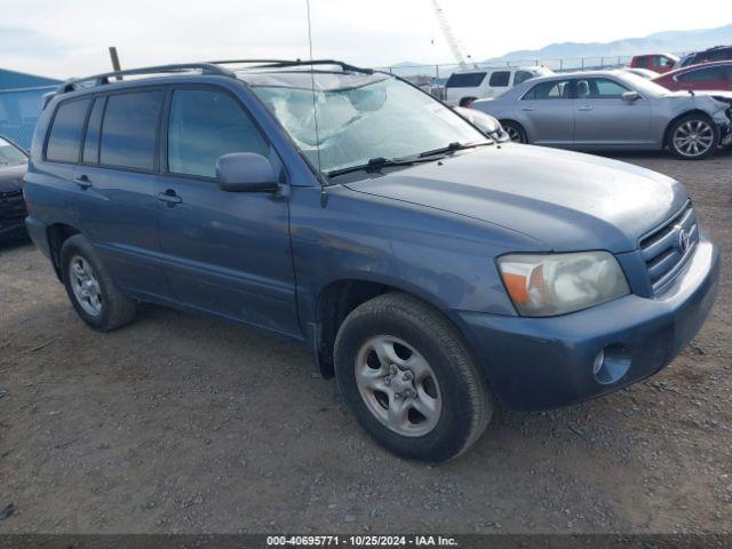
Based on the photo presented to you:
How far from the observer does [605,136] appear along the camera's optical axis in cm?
982

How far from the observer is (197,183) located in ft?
10.6

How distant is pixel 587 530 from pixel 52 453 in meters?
2.62

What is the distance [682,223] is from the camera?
9.23ft

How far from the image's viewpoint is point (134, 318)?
4578 millimetres

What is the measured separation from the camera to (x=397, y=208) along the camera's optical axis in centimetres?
251

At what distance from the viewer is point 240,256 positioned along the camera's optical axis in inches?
121

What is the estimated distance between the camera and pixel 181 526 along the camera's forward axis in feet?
8.07

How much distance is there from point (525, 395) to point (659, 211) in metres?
1.10

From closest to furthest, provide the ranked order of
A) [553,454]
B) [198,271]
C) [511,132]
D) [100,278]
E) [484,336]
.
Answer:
[484,336]
[553,454]
[198,271]
[100,278]
[511,132]

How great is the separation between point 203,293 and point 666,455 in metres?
2.55

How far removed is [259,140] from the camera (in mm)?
2990

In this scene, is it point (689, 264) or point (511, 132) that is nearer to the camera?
point (689, 264)

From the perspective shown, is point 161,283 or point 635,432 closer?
point 635,432

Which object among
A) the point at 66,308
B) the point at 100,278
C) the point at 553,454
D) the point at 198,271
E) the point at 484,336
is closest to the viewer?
the point at 484,336

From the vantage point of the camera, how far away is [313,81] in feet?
10.8

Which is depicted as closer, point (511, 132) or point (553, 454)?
point (553, 454)

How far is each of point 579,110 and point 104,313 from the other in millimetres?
8526

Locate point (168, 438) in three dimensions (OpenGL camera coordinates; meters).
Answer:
(-1.04, -0.87, -3.08)

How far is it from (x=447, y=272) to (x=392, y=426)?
0.86 meters

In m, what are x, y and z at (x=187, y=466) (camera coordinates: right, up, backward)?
(-0.87, -0.93, -2.84)

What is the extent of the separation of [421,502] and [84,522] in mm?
1467

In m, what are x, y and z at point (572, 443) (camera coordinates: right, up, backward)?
(0.98, -0.80, -2.78)
